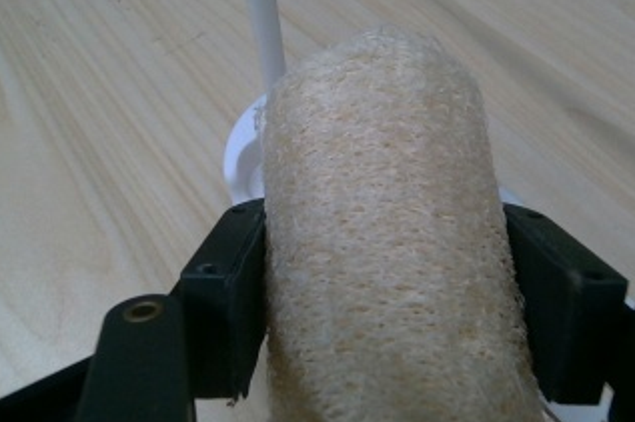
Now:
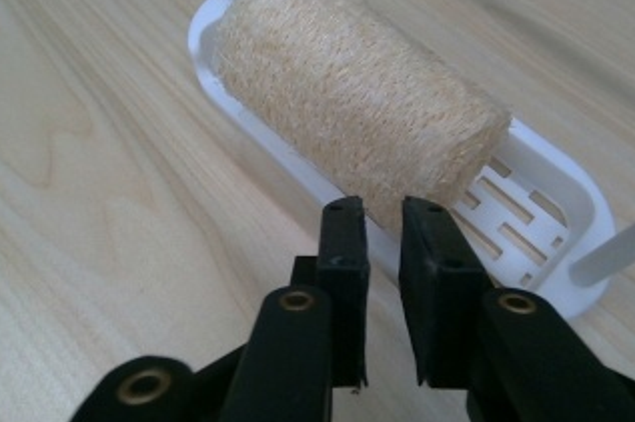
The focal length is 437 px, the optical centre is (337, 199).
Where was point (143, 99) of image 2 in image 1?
[169, 225]
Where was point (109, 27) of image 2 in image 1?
[135, 127]
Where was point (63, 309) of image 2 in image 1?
out of view
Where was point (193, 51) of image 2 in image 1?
[229, 177]
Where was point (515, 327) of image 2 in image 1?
on the gripper
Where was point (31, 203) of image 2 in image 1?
[36, 362]
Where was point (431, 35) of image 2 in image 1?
[504, 147]
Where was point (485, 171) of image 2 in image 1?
hidden
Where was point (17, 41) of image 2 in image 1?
[33, 143]
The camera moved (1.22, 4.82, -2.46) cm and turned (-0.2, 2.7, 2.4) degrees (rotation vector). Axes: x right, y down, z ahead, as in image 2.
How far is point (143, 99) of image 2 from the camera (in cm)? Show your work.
In image 1: (169, 225)
Lens distortion: small
Without the rotation = (169, 225) rotated by (0.2, -2.7, -2.4) degrees = (146, 232)
Parallax in y = 232 − 99 = 133 px
Pixels from centre = 232 − 199 = 33 px
Depth = (focal length × move down − pixels from centre × move ahead) / parallax = (437 × 4.82 − 33 × (-2.46)) / 133 = (2106.34 − (-81.18)) / 133 = 2187.52 / 133 = 16.4 cm
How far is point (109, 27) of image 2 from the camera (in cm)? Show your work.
In image 1: (135, 127)
Lens distortion: small
Without the rotation = (135, 127) rotated by (0.2, -2.7, -2.4) degrees = (106, 133)
Parallax in y = 133 − 27 = 106 px
Pixels from centre = 133 − 199 = -66 px
Depth = (focal length × move down − pixels from centre × move ahead) / parallax = (437 × 4.82 − (-66) × (-2.46)) / 106 = (2106.34 − 162.36) / 106 = 1943.98 / 106 = 18.3 cm
